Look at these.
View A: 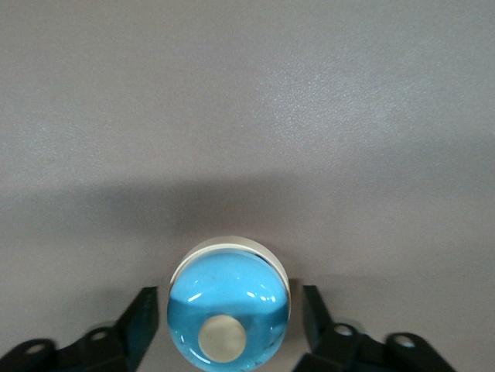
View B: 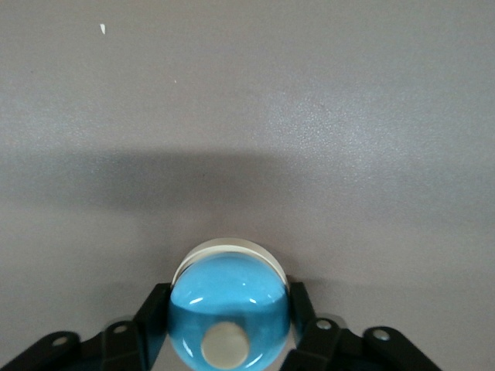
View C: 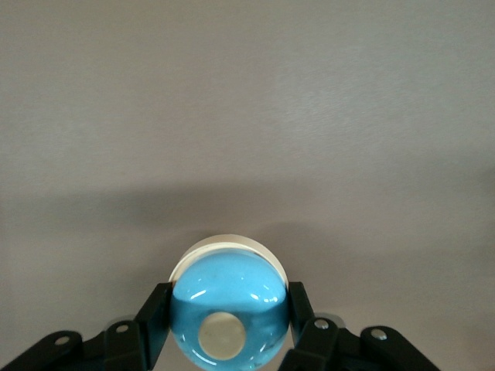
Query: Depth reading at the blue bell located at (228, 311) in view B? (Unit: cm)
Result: 12.0 centimetres.
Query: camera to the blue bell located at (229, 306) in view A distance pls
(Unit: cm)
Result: 12.1 centimetres.
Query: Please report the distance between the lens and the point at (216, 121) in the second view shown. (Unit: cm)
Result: 15.2 centimetres.
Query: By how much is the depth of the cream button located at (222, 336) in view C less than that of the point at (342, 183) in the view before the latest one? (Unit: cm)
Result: 3.1 centimetres.
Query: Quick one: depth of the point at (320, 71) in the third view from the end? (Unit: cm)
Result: 14.8 centimetres.
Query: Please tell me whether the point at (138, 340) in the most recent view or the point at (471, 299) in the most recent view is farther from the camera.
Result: The point at (471, 299) in the most recent view.
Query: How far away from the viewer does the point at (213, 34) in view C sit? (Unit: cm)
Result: 19.8 centimetres.
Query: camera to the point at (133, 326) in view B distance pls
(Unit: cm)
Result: 11.3 centimetres.
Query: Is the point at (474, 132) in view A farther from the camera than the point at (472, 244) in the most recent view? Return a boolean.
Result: False
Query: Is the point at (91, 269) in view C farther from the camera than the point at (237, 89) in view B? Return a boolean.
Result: True
